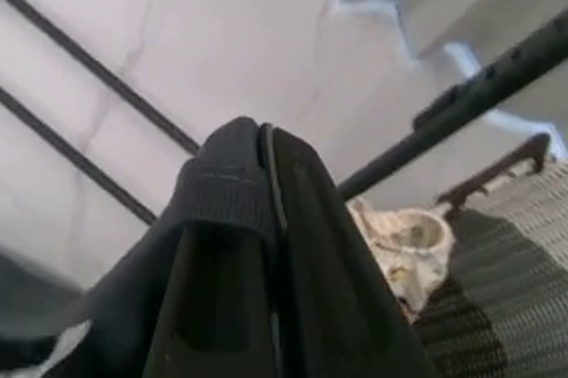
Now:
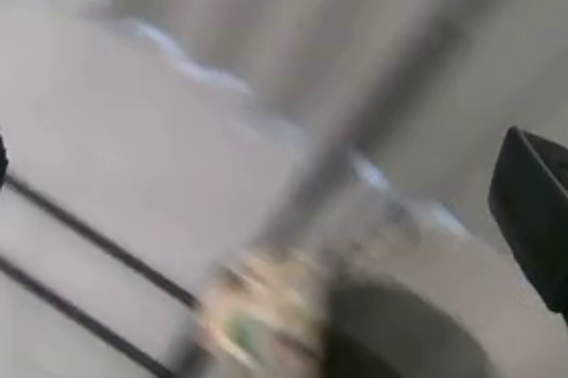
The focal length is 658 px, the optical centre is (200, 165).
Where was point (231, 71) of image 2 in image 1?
out of view
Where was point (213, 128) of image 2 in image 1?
[300, 1]
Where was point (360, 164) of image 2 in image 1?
[461, 59]
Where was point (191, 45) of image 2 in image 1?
out of view
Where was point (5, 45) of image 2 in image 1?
out of view
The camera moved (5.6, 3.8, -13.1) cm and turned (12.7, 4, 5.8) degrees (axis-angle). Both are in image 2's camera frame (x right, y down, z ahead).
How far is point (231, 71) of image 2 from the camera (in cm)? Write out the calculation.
Match in image 1: out of view, so can't triangulate
Estimated depth ≈ 151.7 cm
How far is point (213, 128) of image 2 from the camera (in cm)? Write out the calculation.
Match in image 1: (300, 1)
Lens distortion: small
Corrected for the turn = (300, 1) rotated by (-12.7, -4, -5.8) degrees = (242, 144)
Shift in x = 242 - 213 = 29 px
Pixels from centre = 242 - 200 = 42 px
Depth = (focal length * move right - pixels from centre * move ahead) / shift = (658 * 5.6 - 42 * (-13.1)) / 29 = (3684.8 - (-550.2)) / 29 = 4235 / 29 = 146.0 cm
